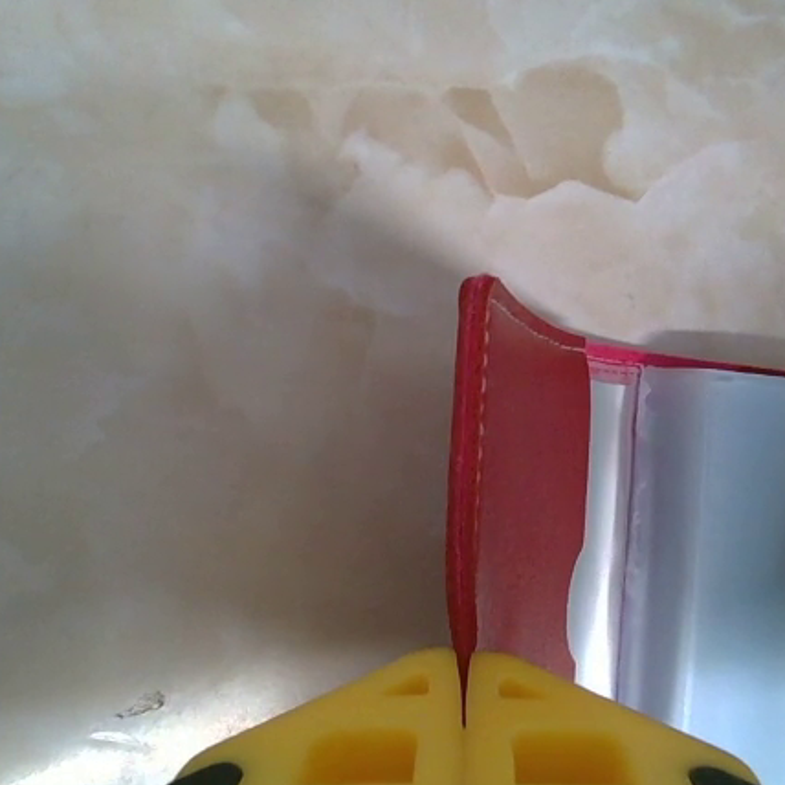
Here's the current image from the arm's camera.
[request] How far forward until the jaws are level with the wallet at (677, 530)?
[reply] 54 millimetres.
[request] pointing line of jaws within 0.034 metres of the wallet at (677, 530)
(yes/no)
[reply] No.
